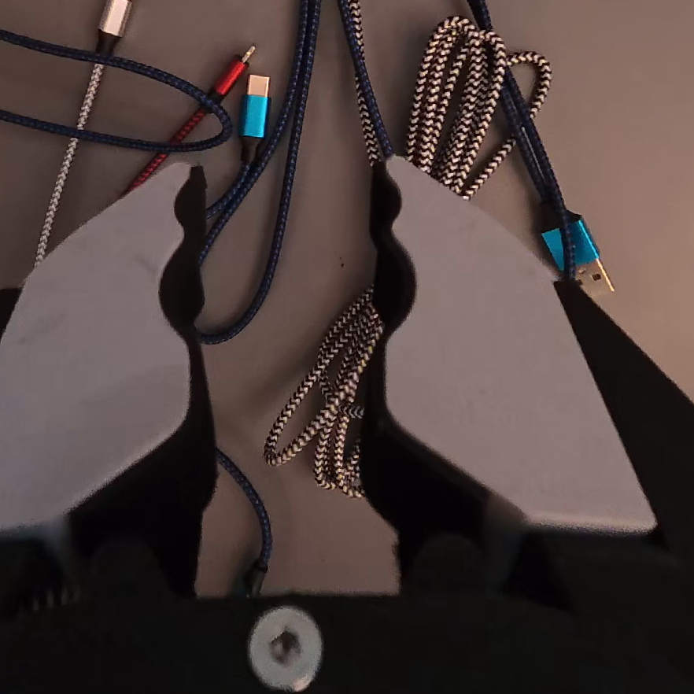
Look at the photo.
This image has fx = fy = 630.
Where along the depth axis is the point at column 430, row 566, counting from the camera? 2.6 in
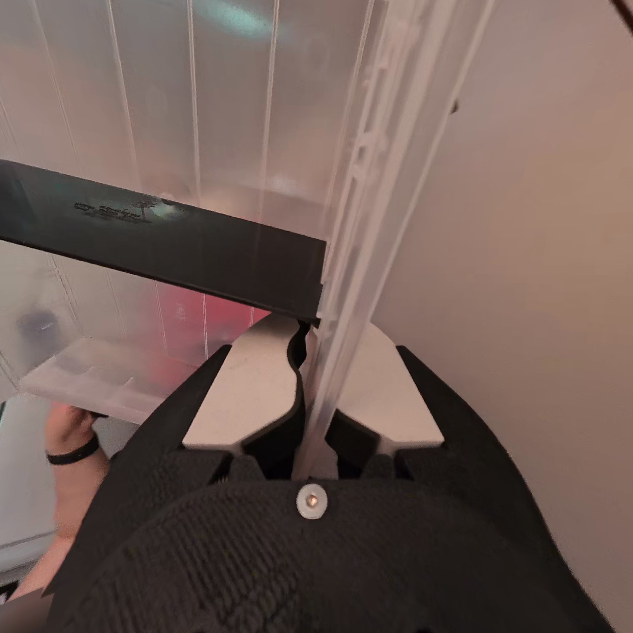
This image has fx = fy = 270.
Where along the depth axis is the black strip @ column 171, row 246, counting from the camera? 3.9 in
